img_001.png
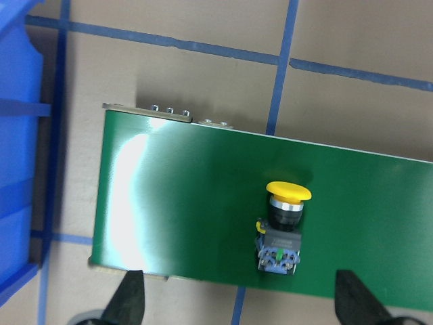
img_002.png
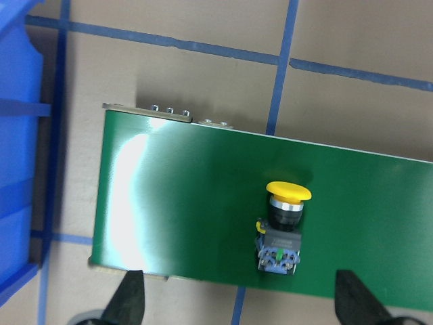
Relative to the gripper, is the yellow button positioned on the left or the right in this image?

right

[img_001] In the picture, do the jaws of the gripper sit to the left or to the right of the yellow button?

left

